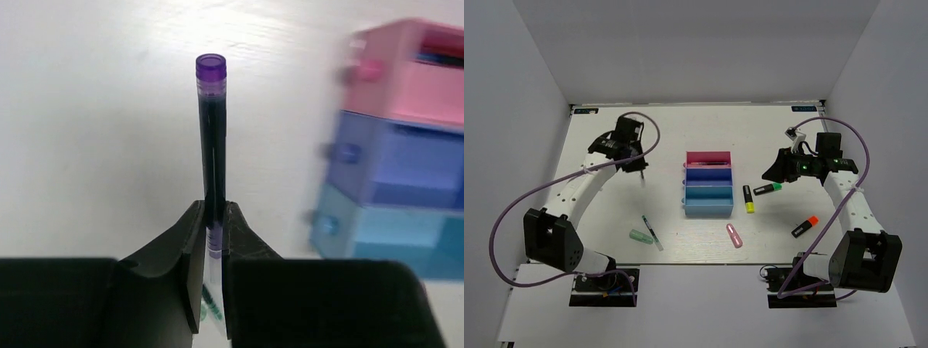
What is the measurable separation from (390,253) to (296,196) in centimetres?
12.9

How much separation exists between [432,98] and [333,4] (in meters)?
0.143

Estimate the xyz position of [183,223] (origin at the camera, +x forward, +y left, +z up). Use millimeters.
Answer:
(110, 18, -18)

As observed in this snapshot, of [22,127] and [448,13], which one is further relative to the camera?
[448,13]

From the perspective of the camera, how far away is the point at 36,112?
264 millimetres

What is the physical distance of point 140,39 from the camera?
260 mm

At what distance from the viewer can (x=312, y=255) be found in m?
0.354

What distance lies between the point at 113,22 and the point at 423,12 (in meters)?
0.287

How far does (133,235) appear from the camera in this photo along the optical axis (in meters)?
0.313

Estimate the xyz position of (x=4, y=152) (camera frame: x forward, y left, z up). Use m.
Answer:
(0.270, 0.207, 0.019)

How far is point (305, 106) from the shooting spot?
11.82 inches

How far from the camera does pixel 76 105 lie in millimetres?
268

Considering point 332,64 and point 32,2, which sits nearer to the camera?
point 32,2

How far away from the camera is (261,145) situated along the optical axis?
0.305m

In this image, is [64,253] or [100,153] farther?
[64,253]

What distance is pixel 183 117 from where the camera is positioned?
285 mm

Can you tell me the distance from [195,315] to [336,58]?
0.276 metres

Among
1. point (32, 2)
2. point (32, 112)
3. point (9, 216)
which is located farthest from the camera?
point (9, 216)

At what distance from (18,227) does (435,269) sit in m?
0.433

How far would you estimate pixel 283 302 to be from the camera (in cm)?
3.1

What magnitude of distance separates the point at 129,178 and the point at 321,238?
0.680 ft

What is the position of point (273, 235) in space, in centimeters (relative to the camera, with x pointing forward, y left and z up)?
(33.9, -4.7, -6.8)

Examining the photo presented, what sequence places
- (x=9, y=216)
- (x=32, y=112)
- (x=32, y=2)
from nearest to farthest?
(x=32, y=2)
(x=32, y=112)
(x=9, y=216)
